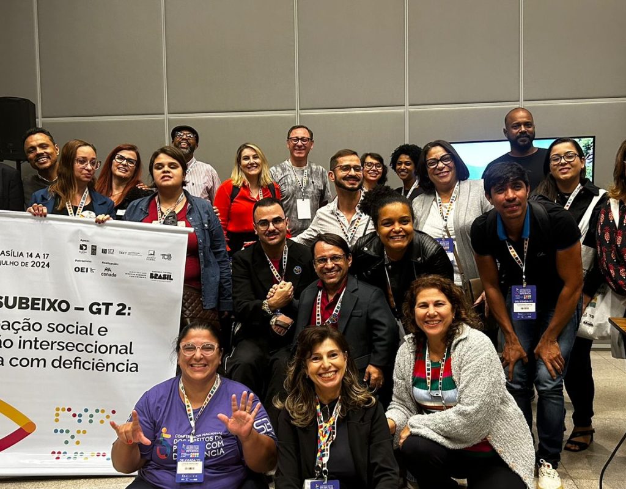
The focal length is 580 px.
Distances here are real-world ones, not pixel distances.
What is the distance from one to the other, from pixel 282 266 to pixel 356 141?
10.7ft

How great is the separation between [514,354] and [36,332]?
2.41 m

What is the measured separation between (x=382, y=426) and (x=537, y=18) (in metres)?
5.23

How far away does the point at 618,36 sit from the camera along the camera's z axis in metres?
5.95

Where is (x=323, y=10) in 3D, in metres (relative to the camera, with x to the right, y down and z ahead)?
(0.11, -2.50, 6.20)

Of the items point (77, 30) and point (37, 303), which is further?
point (77, 30)

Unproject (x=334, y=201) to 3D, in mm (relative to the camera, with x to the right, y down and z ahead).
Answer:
(143, -292, 3924)

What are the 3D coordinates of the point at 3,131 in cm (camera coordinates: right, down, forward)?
(-306, -112, 574)

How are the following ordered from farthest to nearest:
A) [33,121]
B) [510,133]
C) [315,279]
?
[33,121] > [510,133] > [315,279]

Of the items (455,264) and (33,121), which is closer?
(455,264)

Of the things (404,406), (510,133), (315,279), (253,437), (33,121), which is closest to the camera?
(253,437)

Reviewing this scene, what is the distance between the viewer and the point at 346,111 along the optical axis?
6293 millimetres

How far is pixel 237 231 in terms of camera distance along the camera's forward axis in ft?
14.5

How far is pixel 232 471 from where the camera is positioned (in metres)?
2.25

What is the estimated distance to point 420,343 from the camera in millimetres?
2559

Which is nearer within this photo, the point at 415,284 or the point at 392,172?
the point at 415,284

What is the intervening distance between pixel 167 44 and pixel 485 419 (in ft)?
18.0

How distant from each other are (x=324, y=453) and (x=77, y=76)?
569 centimetres

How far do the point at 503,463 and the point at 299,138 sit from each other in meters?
3.00

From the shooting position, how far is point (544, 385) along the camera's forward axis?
2799 millimetres

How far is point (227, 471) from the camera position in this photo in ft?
7.38

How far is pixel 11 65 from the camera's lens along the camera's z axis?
6531mm

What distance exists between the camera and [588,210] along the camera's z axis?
10.8 feet
